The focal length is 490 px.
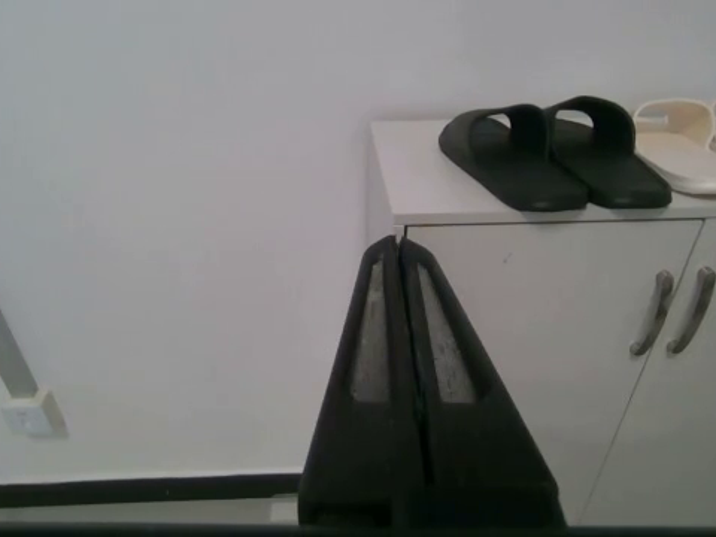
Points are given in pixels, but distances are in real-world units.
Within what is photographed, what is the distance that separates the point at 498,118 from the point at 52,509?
100.7 centimetres

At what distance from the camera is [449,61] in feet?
1.89

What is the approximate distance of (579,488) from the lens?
1.882 feet

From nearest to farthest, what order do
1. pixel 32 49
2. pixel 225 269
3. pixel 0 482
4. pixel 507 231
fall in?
1. pixel 507 231
2. pixel 32 49
3. pixel 225 269
4. pixel 0 482

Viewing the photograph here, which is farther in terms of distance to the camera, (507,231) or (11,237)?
(11,237)

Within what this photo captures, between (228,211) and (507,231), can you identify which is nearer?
(507,231)

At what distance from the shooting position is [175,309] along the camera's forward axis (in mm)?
703

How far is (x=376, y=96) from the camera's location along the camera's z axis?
1.921 feet

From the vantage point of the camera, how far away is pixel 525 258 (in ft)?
1.26

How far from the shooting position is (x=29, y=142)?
57.9 centimetres

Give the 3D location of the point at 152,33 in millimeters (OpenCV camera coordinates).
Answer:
(-228, -260, 535)

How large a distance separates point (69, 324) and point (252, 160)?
1.232 ft

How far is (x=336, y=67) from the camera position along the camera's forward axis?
56.7cm

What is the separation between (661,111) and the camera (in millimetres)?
467

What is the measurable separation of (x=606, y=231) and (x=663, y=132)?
0.625ft

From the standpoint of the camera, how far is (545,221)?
14.46 inches

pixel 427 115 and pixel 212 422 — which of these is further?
pixel 212 422

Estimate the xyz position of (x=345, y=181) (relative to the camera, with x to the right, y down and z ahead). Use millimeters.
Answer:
(-17, -112, 625)

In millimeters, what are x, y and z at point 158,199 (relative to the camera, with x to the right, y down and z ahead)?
(-257, -89, 623)

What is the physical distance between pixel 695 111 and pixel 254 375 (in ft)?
2.18

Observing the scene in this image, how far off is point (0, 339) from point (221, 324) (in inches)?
12.64

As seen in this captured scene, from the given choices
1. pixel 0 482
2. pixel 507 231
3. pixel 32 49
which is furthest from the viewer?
pixel 0 482

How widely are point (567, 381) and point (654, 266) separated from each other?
135 millimetres
